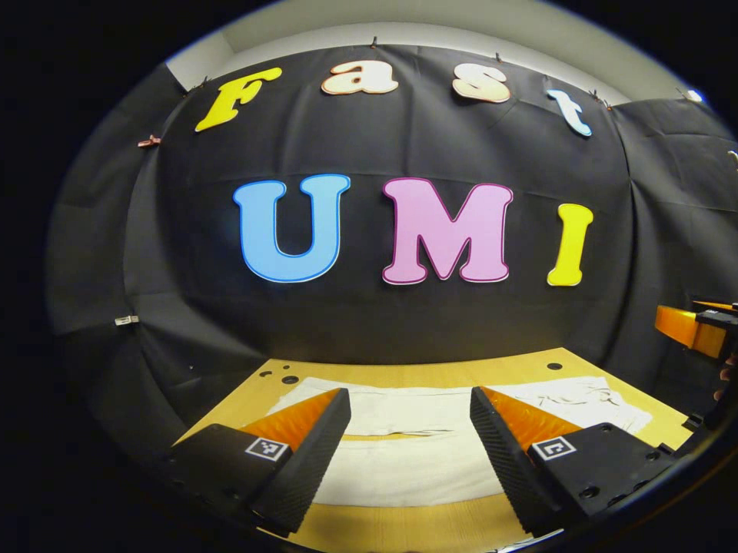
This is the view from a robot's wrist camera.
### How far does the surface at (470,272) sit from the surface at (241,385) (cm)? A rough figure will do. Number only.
75

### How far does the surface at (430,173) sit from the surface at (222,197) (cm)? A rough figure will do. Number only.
57

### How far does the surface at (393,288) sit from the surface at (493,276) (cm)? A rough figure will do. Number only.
27

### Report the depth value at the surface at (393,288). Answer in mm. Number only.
623

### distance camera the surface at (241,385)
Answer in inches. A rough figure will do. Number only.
23

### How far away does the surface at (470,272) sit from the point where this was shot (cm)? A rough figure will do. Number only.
58

